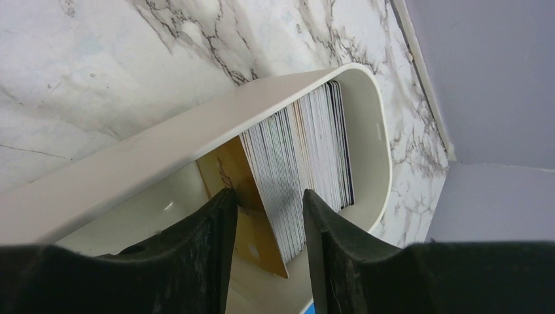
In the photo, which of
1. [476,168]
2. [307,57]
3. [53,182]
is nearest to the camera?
[53,182]

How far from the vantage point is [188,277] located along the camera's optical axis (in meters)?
0.071

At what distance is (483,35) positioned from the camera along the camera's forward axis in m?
0.331

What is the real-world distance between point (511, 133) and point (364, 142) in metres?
0.396

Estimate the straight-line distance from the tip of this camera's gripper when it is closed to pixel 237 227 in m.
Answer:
0.030

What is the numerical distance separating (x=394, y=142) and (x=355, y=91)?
0.218 metres

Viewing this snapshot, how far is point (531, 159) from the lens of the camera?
46.2cm

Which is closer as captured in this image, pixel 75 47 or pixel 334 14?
pixel 75 47

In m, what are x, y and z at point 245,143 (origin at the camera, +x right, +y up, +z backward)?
(-0.015, 0.007, -0.124)

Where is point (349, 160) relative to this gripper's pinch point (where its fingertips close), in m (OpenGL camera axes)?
(0.051, 0.018, -0.036)

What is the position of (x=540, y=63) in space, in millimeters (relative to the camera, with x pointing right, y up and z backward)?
(304, 111, -327)

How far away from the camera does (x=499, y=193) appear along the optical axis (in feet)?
1.598

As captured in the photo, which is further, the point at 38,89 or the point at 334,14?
the point at 334,14

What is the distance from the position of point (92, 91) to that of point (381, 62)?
0.280m

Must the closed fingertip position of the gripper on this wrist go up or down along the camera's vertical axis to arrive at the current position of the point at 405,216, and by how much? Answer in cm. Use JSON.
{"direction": "down", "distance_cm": 6.5}

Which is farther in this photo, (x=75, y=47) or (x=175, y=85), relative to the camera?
(x=175, y=85)

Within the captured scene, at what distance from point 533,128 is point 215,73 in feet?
1.547

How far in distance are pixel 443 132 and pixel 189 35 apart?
1.529ft

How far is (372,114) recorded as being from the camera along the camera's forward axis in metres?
0.174

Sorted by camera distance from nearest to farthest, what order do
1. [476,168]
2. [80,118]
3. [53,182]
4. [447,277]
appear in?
[447,277] → [53,182] → [80,118] → [476,168]

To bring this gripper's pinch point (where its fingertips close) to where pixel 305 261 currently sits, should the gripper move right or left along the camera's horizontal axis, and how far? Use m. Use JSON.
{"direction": "right", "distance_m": 0.020}

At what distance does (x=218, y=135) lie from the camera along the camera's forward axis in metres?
0.095

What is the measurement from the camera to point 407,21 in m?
0.348

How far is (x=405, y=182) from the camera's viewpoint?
39.4 centimetres

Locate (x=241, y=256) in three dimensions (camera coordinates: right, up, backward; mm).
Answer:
(-23, -60, -175)

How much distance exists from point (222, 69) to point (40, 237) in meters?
0.137

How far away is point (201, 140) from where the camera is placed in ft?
0.315
